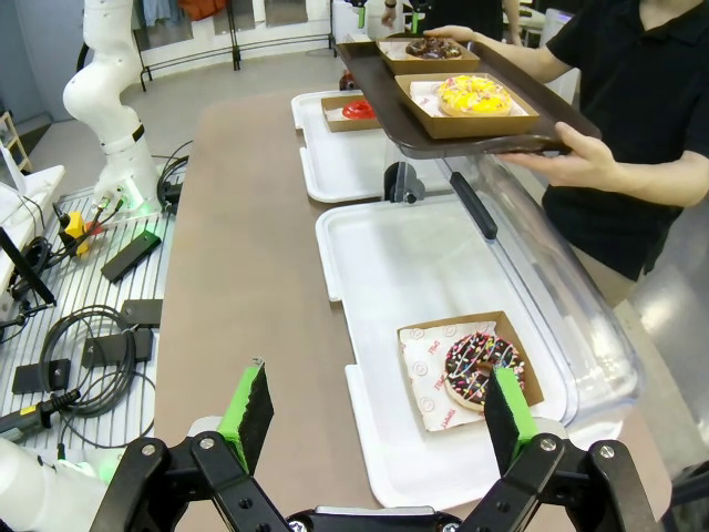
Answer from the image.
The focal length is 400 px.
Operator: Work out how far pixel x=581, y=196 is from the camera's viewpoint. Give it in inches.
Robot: 25.0
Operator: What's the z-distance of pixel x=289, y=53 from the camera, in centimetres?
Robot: 383.0
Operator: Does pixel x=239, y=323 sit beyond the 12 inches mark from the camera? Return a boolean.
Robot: True
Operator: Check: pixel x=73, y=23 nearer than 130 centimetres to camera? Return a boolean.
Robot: False
